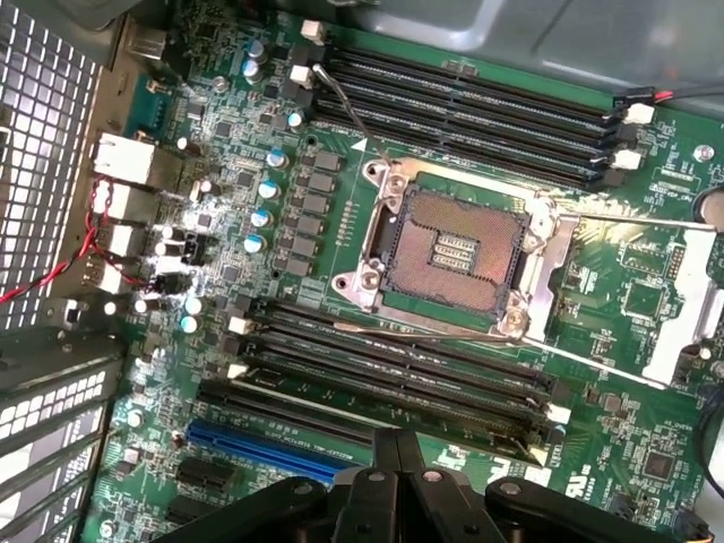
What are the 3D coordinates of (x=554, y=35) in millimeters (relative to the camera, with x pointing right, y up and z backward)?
(79, 98, -179)

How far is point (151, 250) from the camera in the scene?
21.9 centimetres

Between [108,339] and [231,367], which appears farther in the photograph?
[108,339]

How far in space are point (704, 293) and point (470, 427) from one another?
10.8 cm

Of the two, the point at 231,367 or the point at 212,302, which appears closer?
the point at 231,367

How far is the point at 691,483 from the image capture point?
0.685ft

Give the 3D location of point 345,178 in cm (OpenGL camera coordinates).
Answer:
(-0.7, 4.7, -21.4)

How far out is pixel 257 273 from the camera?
0.715 ft

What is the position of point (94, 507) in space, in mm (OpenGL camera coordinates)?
(-136, -118, -225)

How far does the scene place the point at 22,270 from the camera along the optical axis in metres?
0.170

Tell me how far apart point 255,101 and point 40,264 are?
0.118 m

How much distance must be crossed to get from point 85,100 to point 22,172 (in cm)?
4.2

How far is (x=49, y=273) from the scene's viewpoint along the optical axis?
7.24 inches

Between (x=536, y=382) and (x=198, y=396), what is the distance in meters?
0.159

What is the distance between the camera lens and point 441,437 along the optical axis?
0.638ft

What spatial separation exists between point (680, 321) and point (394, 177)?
0.416ft

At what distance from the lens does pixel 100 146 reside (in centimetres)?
18.8

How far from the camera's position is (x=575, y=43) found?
7.11 inches

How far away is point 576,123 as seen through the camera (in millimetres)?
207

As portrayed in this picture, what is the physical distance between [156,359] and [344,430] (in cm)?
10.1
